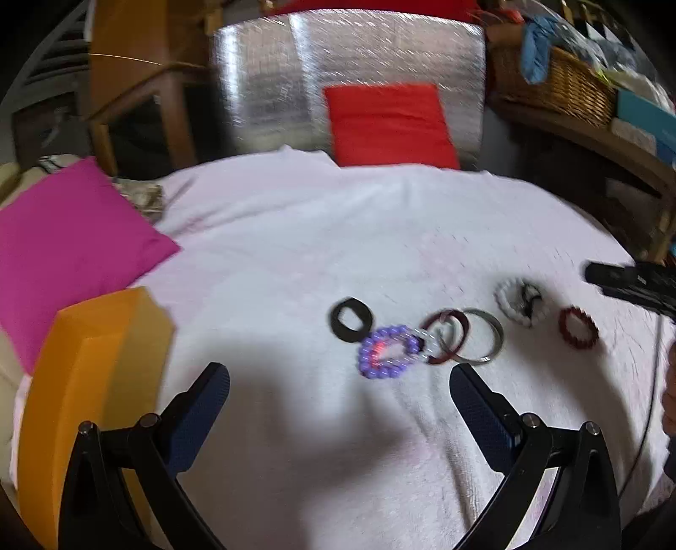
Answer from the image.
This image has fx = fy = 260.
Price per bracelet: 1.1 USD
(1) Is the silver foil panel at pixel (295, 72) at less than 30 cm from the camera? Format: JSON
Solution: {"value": false}
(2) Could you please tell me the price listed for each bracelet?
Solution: 1.1 USD
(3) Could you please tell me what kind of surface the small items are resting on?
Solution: A pale, cloth-covered surface, like a bed
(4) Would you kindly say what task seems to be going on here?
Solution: Apparently picking up or sorting bracelets
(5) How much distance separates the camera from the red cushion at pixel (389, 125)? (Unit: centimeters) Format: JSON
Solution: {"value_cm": 67.2}
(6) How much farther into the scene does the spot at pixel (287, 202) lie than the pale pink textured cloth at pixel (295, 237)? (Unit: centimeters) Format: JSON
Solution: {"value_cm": 10.2}
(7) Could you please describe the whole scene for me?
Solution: Several bracelets and ring-shaped bands in black, purple, silver, white and dark red lie on a pale cloth, with dark gripper jaws in the foreground. A yellow open box and a bright pink cushion are on the left, and a red cushion leans against a shiny silver panel at the back. A wicker basket full of items sits at the upper right, and part of another dark gripper and a hand show at the right edge.
